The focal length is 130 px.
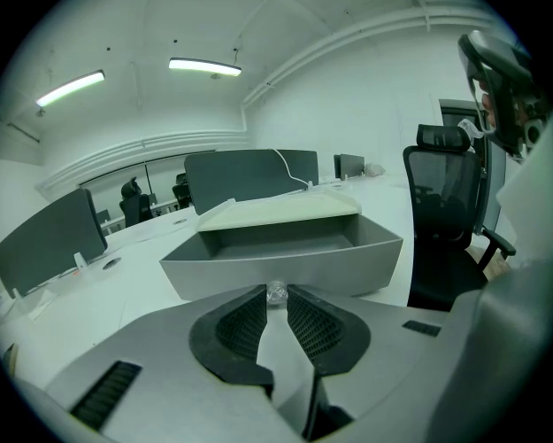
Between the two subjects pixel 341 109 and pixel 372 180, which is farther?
pixel 341 109

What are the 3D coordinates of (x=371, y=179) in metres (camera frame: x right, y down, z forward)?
(0.900, -0.401, 1.083)

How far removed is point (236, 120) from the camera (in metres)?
2.835

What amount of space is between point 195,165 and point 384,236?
1.826ft

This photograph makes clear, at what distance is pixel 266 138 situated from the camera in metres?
2.849

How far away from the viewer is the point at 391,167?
1.421 metres

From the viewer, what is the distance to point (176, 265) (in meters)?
0.120

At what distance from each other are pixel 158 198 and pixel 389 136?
14.753 feet

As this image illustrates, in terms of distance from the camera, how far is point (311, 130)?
82.14 inches

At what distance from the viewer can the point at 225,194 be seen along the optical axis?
1.728 ft

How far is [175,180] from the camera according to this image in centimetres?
268.3

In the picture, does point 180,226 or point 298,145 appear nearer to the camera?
point 180,226

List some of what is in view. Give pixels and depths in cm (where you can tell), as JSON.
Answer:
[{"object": "drawer", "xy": [285, 261], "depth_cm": 11.5}, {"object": "small clear knob", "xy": [276, 292]}]

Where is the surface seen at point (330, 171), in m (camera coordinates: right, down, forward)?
(0.931, -0.865, 2.131)

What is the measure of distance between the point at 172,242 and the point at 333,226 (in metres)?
0.416

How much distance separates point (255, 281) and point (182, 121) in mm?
3598

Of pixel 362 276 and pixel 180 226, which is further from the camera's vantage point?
pixel 180 226

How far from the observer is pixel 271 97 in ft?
7.675
